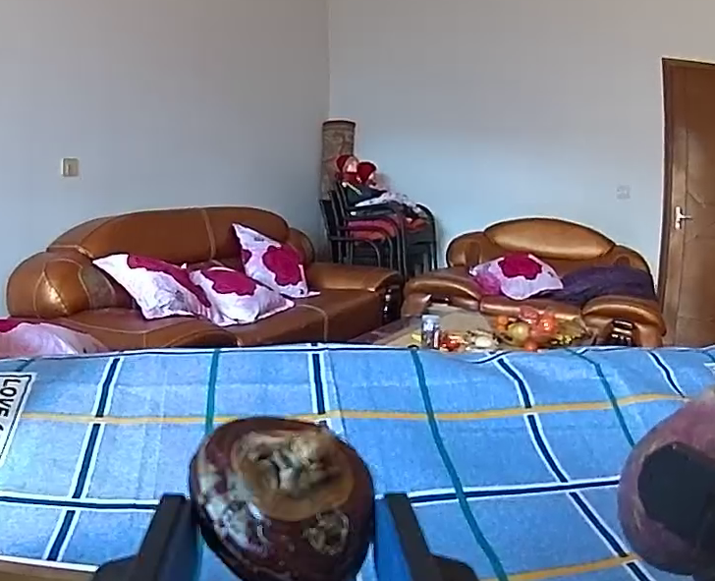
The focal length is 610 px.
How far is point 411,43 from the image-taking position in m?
4.440

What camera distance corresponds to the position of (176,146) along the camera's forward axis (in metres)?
3.230

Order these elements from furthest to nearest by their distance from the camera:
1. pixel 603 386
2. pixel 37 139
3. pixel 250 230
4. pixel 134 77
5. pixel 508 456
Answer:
pixel 250 230 → pixel 134 77 → pixel 37 139 → pixel 603 386 → pixel 508 456

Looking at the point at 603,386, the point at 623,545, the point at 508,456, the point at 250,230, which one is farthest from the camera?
the point at 250,230

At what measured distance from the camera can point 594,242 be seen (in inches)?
146.35

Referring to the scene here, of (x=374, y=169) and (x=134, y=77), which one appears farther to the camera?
(x=374, y=169)

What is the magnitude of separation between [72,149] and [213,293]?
100.9 cm

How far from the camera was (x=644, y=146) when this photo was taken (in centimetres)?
386.6

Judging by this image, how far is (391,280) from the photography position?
11.979 feet

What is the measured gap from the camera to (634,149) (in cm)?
389.7

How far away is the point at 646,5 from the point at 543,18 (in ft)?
2.666

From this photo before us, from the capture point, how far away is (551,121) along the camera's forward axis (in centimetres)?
409.9

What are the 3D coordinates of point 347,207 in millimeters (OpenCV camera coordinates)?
(-67, -582, 4220)

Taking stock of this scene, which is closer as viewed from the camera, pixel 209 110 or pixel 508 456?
pixel 508 456

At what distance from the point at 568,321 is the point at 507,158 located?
6.911 ft

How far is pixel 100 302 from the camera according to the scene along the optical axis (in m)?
2.237

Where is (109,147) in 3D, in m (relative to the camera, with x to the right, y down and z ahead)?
(-1.223, -0.745, 2.790)

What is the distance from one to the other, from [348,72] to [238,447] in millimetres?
4915

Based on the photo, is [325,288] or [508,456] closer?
[508,456]

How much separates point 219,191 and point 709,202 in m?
3.369

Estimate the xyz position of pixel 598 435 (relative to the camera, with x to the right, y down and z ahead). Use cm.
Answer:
(18.3, 10.3, 41.7)

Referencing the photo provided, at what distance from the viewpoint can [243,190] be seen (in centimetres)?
380.2

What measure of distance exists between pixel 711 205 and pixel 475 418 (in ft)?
13.791
